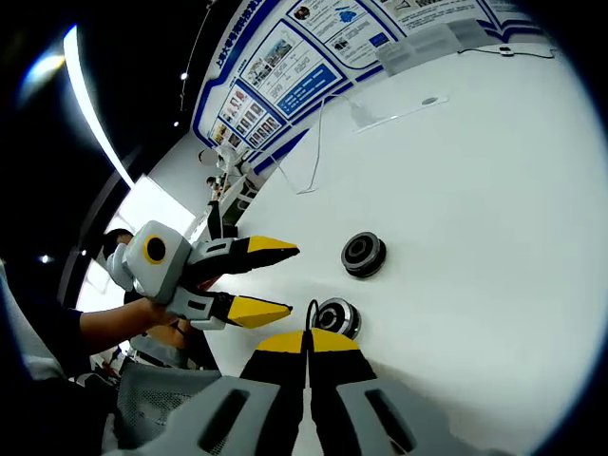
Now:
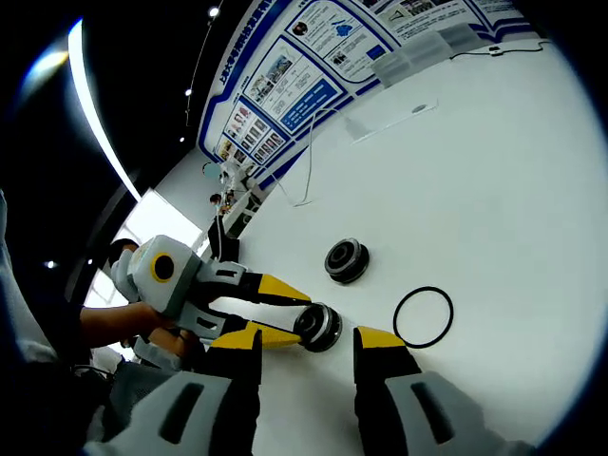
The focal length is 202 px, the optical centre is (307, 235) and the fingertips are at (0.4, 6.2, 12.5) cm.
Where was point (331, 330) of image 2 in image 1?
[352, 327]
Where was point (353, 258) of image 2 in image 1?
[373, 254]
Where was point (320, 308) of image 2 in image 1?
[341, 305]
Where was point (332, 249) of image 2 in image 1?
[348, 242]
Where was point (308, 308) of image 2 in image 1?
[327, 303]
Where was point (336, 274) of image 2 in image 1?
[355, 269]
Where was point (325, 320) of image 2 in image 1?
[346, 317]
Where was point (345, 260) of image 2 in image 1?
[364, 255]
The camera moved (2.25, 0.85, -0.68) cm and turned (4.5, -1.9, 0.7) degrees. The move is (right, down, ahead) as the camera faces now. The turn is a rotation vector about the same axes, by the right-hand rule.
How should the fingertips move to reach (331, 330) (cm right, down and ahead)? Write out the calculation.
Same point in image 1: (352, 327)
Lens distortion: too large to triangulate
Estimated depth ≈ 14.4 cm
Right of the camera ≈ 1.8 cm
Down from the camera ≈ 7.4 cm
From the fingertips = (right, down, depth) - fingertips = (1.8, 7.4, 14.4) - (0.4, 6.2, 12.5) = (1.4, 1.2, 1.9) cm
Would the fingertips close on that exact spot? no
